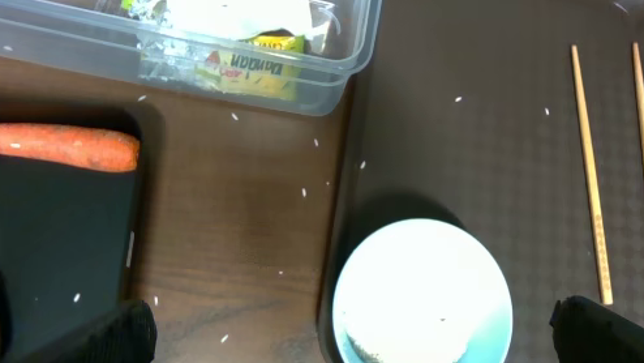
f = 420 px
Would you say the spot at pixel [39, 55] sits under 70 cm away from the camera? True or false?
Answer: True
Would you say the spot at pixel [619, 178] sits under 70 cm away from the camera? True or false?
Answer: True
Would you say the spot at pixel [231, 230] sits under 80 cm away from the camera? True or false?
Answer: True
